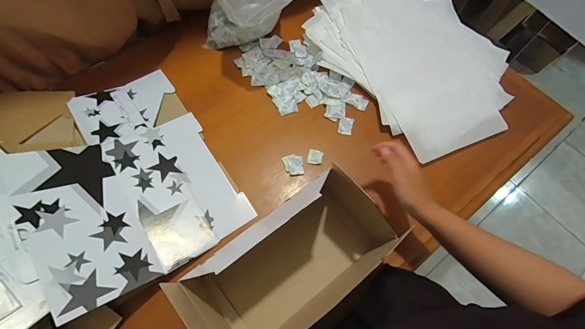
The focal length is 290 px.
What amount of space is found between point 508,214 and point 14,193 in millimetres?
1627

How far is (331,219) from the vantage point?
1.744 ft

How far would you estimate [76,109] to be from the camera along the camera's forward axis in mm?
573

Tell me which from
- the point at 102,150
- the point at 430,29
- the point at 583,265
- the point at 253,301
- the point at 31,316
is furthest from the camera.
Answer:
the point at 583,265

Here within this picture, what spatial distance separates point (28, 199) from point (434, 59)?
30.97 inches

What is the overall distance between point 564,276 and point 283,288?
1.245ft

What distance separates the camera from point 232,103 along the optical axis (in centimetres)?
63.2

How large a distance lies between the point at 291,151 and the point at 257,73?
8.18 inches

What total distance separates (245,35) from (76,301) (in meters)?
0.58

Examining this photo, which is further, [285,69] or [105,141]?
[285,69]

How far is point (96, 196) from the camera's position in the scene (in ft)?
1.60

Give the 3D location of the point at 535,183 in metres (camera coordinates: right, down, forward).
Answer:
(1.123, 0.088, 1.324)

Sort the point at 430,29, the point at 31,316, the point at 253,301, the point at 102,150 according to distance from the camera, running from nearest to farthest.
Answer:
1. the point at 31,316
2. the point at 253,301
3. the point at 102,150
4. the point at 430,29

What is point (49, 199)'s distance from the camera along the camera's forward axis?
1.457 ft

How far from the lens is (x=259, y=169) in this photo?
578 mm

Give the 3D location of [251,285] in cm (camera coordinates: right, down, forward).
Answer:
(-7.0, 21.0, 49.7)

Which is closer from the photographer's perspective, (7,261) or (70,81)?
(7,261)

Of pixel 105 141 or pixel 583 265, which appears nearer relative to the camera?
pixel 105 141

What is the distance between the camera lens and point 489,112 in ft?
1.98

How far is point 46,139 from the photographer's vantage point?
0.54m

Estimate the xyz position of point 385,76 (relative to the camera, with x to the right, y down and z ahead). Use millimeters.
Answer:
(199, -189, 616)

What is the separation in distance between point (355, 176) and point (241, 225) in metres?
0.24

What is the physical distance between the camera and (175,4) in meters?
0.64
